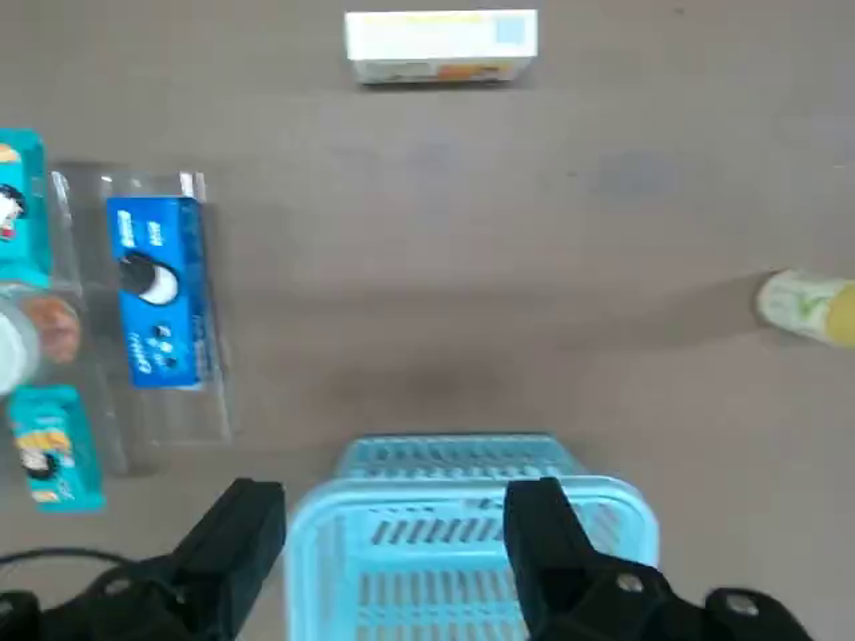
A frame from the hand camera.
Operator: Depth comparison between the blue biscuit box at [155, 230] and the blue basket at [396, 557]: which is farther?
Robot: blue basket
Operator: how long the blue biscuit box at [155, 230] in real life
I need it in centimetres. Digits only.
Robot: 17.4
